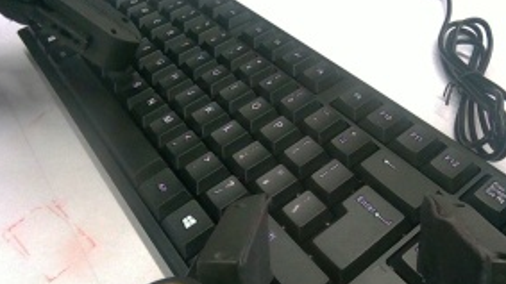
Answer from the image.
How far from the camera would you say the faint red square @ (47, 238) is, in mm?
180 millimetres
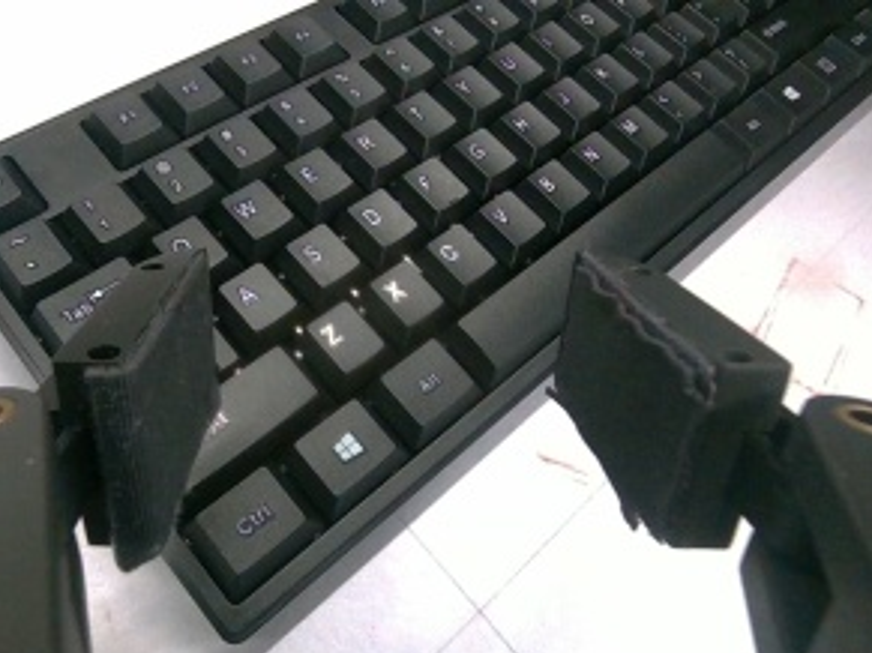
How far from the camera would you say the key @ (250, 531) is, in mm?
124 millimetres
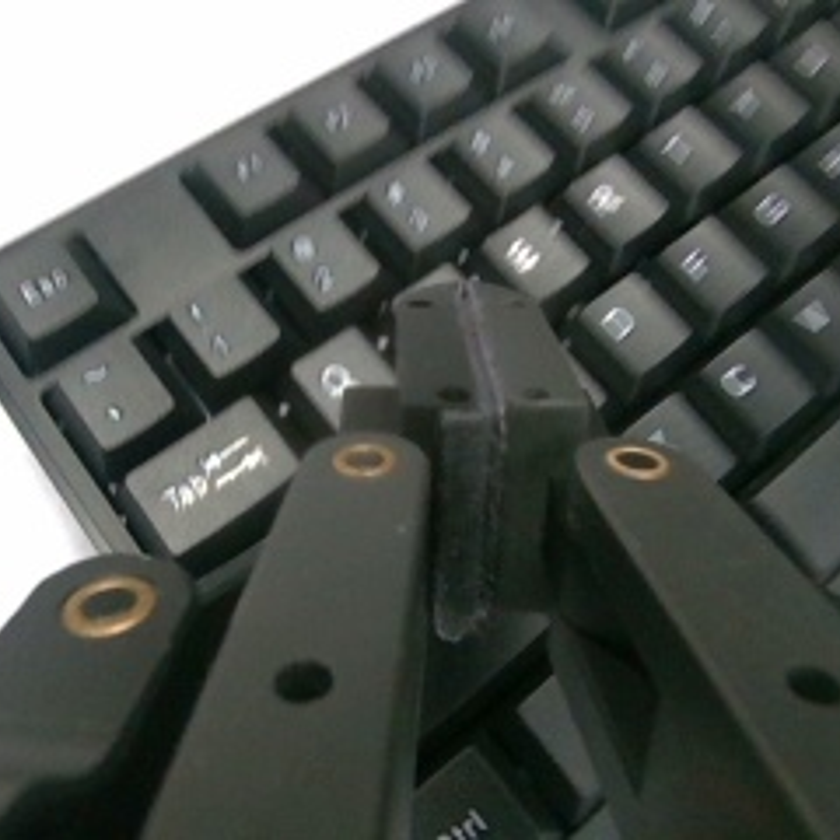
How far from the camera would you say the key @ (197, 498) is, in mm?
106 millimetres
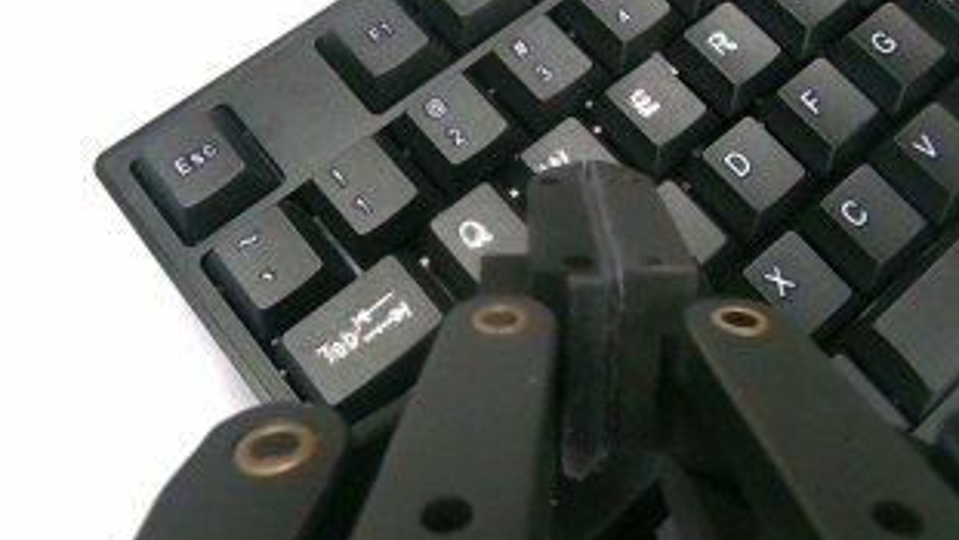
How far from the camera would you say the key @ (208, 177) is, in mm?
108 millimetres
